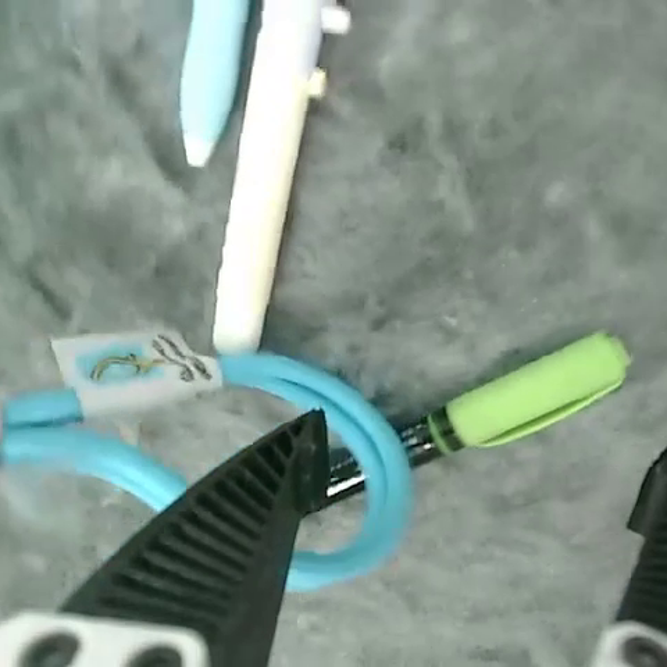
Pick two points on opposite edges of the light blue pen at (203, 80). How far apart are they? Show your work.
Physical span ~ 1.2 cm
Opposite edges: (181, 77), (236, 85)
Span in the image = sqrt((236 - 181)**2 + (85 - 77)**2) = 56 px
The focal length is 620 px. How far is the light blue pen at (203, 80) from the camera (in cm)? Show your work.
Depth = focal length * physical span / span in the image = 620 * 1.2 / 56 = 13.3 cm
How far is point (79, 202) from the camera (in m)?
0.146
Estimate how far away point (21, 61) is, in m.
0.137
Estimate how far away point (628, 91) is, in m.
0.128
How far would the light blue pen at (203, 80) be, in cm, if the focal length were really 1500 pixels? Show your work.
Depth = focal length * physical span / span in the image = 1500 * 1.2 / 56 = 32.1 cm
